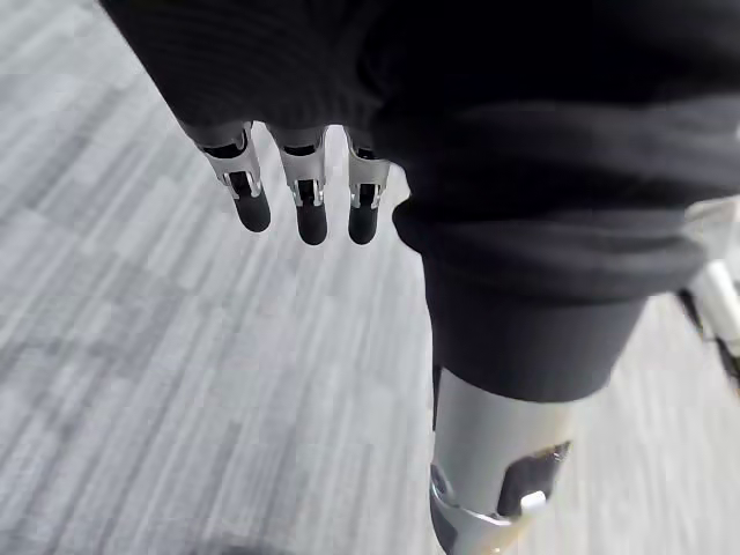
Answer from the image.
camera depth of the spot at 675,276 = 7.6 centimeters
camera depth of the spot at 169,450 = 49.7 centimeters
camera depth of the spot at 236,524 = 52.1 centimeters
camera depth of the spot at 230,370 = 57.2 centimeters
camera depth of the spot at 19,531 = 39.0 centimeters
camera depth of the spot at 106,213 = 52.9 centimeters
